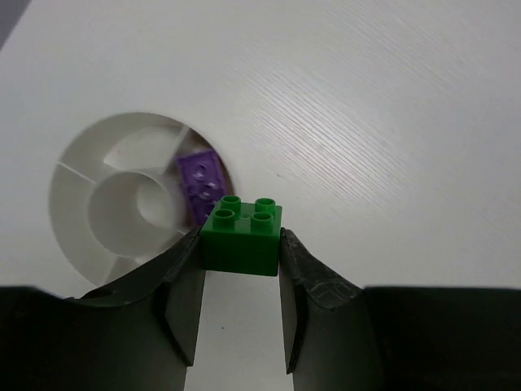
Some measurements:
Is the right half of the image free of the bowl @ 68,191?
yes

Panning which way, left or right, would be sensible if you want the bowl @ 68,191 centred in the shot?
left

